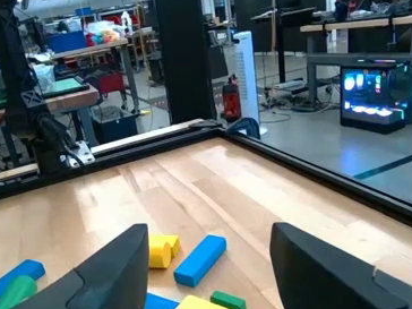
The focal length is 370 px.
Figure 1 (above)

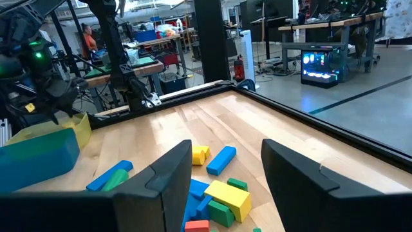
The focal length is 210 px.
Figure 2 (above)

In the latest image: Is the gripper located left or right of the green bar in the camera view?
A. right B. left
A.
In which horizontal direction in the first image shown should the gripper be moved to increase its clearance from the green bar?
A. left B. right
B.
